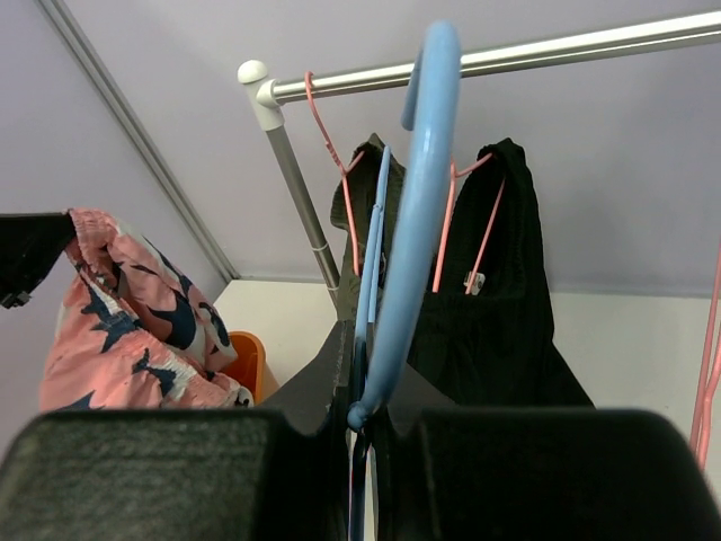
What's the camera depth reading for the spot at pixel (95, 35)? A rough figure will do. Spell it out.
seventy-nine centimetres
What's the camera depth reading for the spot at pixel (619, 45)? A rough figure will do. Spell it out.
twenty-seven centimetres
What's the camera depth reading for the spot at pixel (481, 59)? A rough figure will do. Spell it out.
thirty-one centimetres
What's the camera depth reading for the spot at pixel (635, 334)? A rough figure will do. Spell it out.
seventy centimetres
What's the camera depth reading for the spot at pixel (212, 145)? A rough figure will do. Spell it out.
eighty-eight centimetres
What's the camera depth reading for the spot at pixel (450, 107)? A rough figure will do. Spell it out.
six centimetres
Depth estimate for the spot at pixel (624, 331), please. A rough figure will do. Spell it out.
seventy-one centimetres
